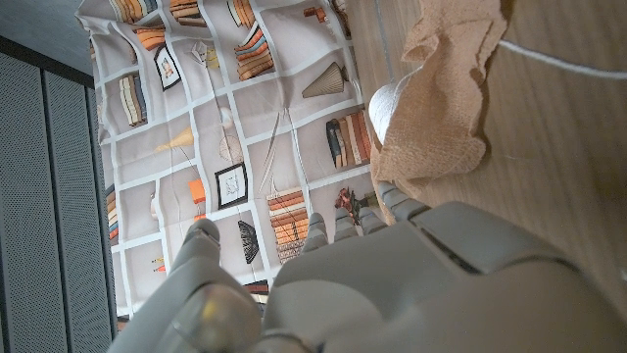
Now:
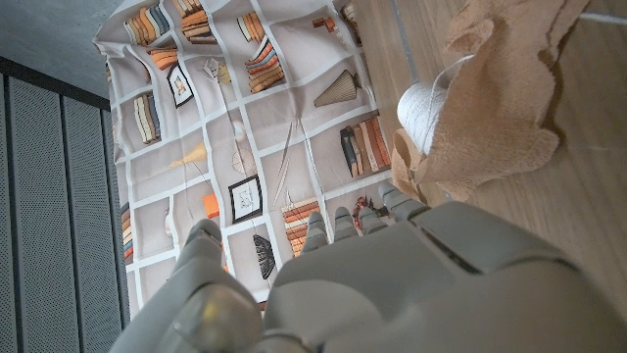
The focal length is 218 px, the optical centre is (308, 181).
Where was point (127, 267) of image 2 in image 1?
[113, 249]
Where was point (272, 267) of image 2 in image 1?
[256, 252]
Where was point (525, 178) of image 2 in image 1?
[466, 179]
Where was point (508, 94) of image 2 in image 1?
[452, 104]
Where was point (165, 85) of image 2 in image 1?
[151, 67]
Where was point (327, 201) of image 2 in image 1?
[311, 191]
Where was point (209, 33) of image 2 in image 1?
[198, 15]
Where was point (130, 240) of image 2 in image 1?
[116, 222]
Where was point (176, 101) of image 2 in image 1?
[163, 84]
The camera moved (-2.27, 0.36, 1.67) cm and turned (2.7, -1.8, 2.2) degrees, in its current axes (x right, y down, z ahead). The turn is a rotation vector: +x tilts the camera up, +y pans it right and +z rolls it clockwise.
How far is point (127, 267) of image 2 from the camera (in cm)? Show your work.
In image 1: (113, 249)
Lens distortion: small, but non-square pixels can throw off triangulation
Estimated depth ≈ 68.0 cm
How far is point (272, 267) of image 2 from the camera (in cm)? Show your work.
In image 1: (256, 252)
Lens distortion: small, but non-square pixels can throw off triangulation
Estimated depth ≈ 58.9 cm
